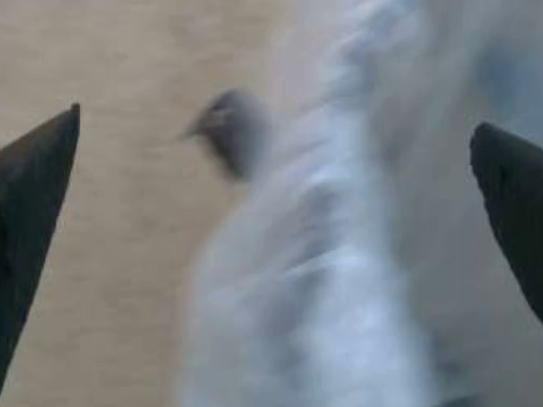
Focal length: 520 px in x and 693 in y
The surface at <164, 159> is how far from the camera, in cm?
Looks like 45.4 centimeters.

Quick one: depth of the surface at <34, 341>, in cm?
That's 37.0 centimeters.

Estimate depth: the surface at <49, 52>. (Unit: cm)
About 47.3 centimeters from the camera.

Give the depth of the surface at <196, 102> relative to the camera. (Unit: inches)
About 19.1 inches from the camera.

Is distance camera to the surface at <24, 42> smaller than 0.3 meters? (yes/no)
No.

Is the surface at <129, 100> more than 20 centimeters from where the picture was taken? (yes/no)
Yes.

